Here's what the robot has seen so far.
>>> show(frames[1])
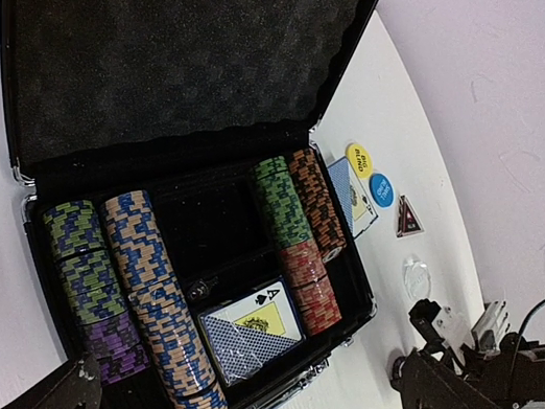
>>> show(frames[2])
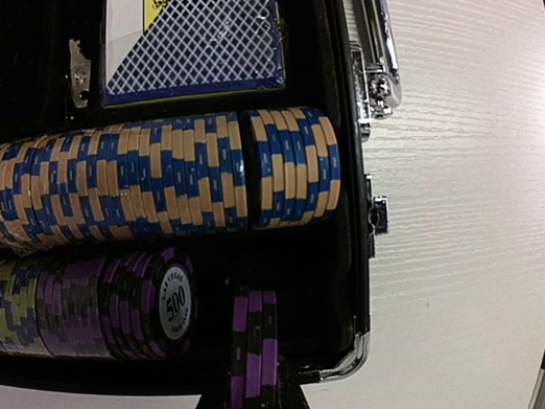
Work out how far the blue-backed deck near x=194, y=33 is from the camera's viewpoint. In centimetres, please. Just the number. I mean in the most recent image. 11.2
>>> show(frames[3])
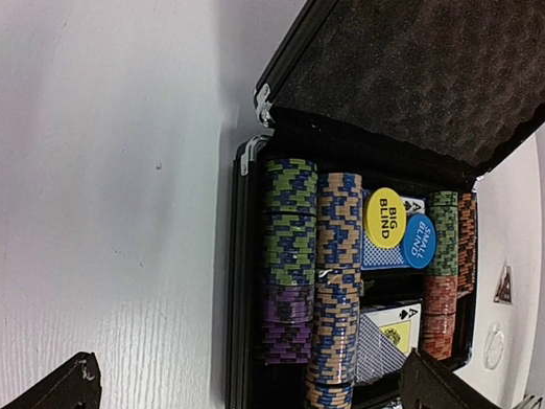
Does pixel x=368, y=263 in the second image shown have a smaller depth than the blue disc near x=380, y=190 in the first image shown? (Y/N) Y
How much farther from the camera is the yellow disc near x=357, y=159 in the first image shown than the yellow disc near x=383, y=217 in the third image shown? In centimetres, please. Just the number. 19.7
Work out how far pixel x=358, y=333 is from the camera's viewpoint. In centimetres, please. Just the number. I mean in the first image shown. 40.0
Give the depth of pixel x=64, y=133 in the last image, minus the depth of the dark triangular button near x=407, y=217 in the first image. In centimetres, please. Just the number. -32.6
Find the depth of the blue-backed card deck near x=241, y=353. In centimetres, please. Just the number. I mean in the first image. 27.6
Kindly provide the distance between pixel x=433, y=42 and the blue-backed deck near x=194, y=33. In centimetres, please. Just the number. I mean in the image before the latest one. 11.5
